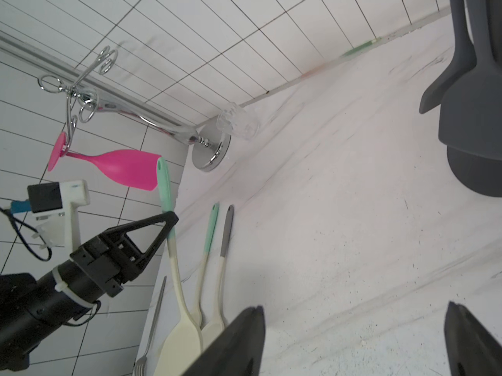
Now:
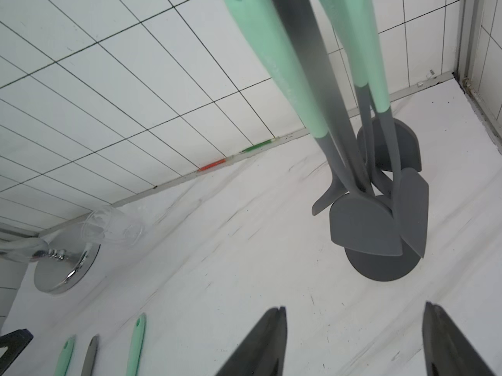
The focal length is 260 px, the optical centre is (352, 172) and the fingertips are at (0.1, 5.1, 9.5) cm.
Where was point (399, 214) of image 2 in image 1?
out of view
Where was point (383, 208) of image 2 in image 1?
out of view
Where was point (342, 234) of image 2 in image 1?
[454, 130]
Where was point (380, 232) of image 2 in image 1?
out of view
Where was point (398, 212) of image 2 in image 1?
out of view
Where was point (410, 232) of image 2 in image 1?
out of view
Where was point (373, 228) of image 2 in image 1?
[500, 120]
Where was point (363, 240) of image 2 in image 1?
[482, 139]
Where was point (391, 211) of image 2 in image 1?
out of view
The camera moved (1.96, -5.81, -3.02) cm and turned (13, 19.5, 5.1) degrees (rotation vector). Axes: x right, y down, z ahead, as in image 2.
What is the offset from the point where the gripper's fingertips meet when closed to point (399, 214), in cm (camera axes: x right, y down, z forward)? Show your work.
In image 1: out of view, so can't triangulate
Depth: about 29.3 cm
Right of the camera: about 5.3 cm
Down from the camera: about 4.4 cm
Offset = (right, down, depth) - fingertips = (5.3, 4.4, 29.3) - (0.1, 5.1, 9.5) = (5.2, -0.7, 19.8) cm
Would closing now pinch that exact spot? no
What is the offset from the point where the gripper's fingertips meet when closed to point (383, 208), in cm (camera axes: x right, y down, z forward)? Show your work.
In image 1: out of view, so can't triangulate
Depth: about 28.8 cm
Right of the camera: about 3.4 cm
Down from the camera: about 3.7 cm
Offset = (right, down, depth) - fingertips = (3.4, 3.7, 28.8) - (0.1, 5.1, 9.5) = (3.3, -1.4, 19.3) cm
Would closing now pinch that exact spot? no
